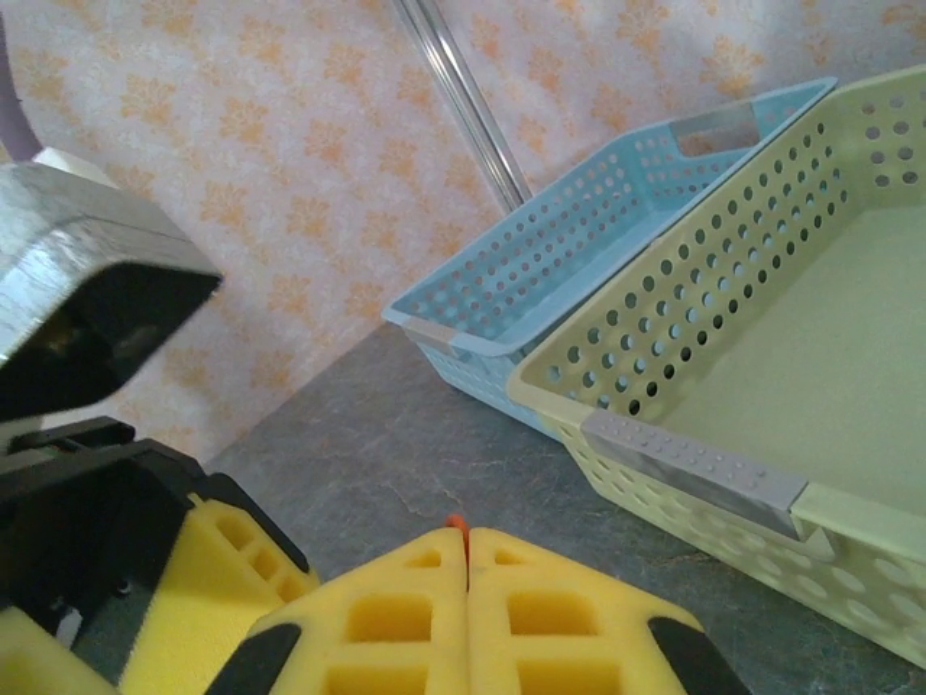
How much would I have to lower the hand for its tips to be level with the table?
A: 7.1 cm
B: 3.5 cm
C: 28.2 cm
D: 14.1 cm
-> D
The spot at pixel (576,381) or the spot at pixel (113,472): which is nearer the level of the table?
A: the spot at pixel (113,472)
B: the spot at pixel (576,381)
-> B
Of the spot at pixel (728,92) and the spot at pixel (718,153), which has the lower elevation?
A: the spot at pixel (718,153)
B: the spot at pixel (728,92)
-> A
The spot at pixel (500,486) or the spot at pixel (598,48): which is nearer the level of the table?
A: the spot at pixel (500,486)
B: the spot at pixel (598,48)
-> A
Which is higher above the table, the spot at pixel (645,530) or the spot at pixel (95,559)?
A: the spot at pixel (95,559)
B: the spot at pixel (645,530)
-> A
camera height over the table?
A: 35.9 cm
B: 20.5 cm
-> B
